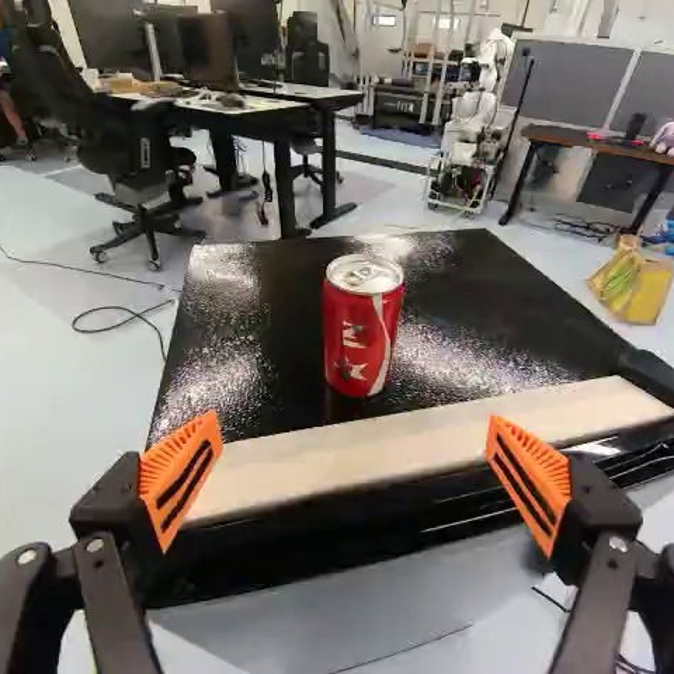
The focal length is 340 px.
Does the can have a width larger than 9 cm?
no

What distance is the can from the camera at?
24.1 cm

Whats the length of the can
11.5 cm

